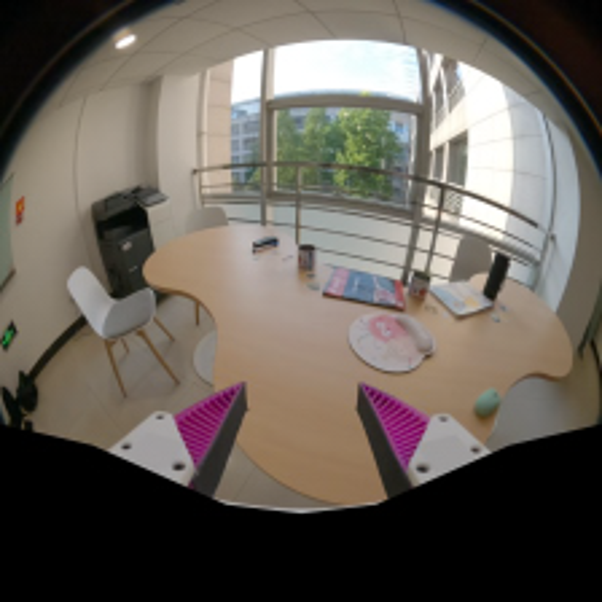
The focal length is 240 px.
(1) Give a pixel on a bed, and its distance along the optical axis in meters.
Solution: Not visible
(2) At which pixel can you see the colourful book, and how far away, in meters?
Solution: (353, 283), 0.85 m
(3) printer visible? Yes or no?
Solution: Yes
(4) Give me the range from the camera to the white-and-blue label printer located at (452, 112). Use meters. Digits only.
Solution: Not in this picture
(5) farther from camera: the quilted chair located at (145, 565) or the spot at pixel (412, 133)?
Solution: Not visible
